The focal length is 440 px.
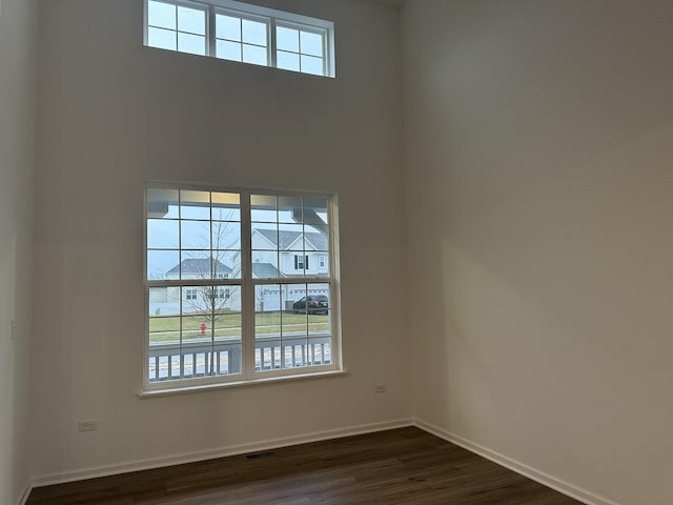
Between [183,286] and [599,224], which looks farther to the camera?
[183,286]

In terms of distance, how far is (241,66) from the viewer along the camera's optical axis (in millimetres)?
4027

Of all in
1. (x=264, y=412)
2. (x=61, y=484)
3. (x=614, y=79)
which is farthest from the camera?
(x=264, y=412)

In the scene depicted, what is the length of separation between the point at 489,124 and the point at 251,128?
6.73 ft

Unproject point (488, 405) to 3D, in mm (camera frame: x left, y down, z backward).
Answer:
(-1221, 1229, -3570)

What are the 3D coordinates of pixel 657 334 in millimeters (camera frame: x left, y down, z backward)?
(-1759, 446, -2434)

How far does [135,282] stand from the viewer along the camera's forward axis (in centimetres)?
357

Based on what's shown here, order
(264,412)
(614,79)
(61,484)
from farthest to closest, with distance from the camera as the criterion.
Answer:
(264,412) > (61,484) > (614,79)

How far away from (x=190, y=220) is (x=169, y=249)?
0.31 meters

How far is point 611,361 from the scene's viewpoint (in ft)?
8.75

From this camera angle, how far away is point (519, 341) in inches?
129

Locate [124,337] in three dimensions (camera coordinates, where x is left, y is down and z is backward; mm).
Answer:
(1672, 668, -3508)

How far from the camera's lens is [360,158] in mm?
4453

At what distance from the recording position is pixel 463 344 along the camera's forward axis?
3.86 metres

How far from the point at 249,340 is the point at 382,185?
200 cm

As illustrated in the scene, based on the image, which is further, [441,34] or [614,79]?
[441,34]

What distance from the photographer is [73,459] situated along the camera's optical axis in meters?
3.30

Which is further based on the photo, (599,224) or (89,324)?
(89,324)

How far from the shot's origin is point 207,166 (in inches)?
151

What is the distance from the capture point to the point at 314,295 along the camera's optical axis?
14.2 ft

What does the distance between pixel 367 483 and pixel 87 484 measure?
6.61 ft

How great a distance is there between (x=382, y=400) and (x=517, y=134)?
8.93ft

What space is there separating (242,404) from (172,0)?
3.61 meters
